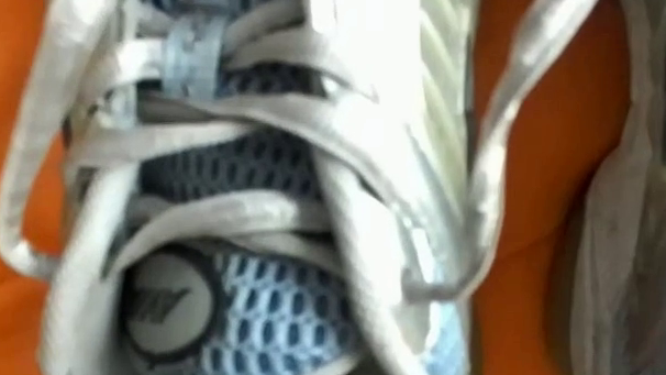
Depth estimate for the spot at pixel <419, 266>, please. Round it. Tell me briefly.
12 centimeters from the camera.

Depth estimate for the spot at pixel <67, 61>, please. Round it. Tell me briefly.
11 centimeters from the camera.

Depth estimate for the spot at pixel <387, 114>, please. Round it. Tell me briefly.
12 centimeters from the camera.

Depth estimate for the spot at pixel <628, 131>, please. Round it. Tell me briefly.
19 centimeters from the camera.

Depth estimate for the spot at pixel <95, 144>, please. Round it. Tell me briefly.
12 centimeters from the camera.

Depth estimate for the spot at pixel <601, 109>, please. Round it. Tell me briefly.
20 centimeters from the camera.

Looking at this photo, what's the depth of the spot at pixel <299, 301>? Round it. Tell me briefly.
About 12 centimeters.

